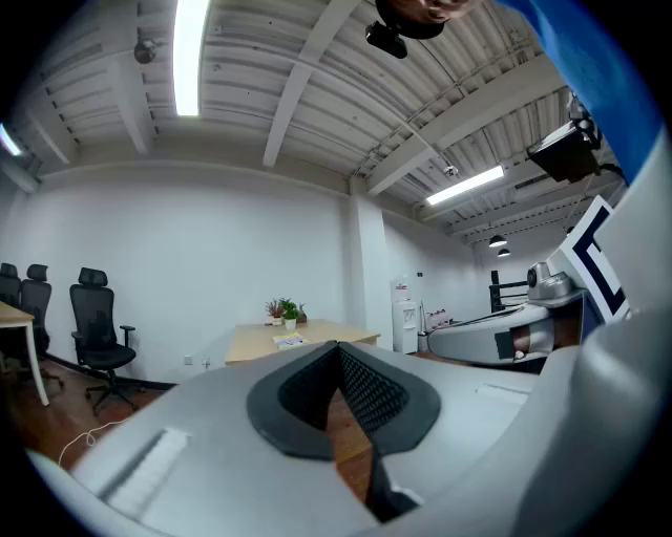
The range offset of point <426, 209> beyond point <224, 272> is 2.06 meters.
The picture puts point <468, 216> at a depth of 3.89 meters.
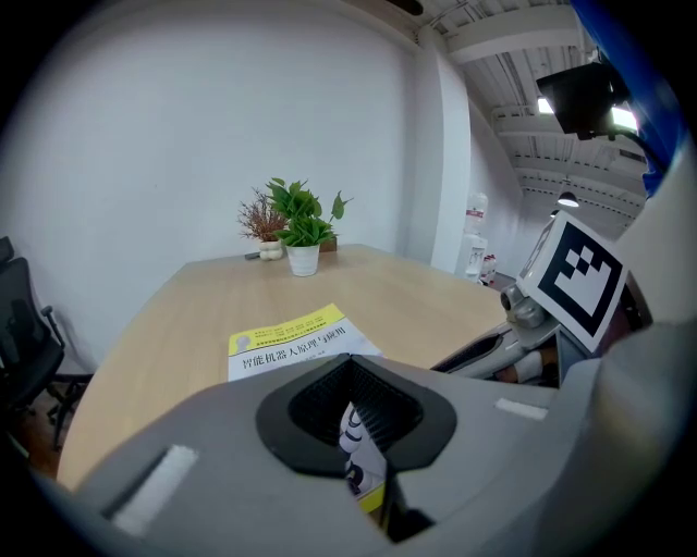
The range offset of point <393, 165> beyond point <294, 292> is 0.62 meters.
The picture puts point <356, 226> at a depth of 1.06 meters.
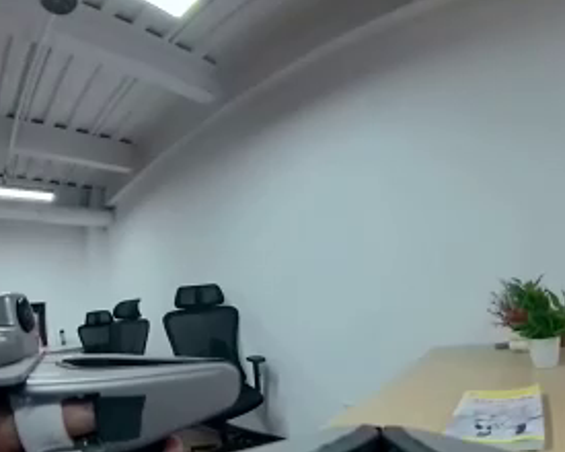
The picture puts point <224, 134> at a depth of 2.71 meters.
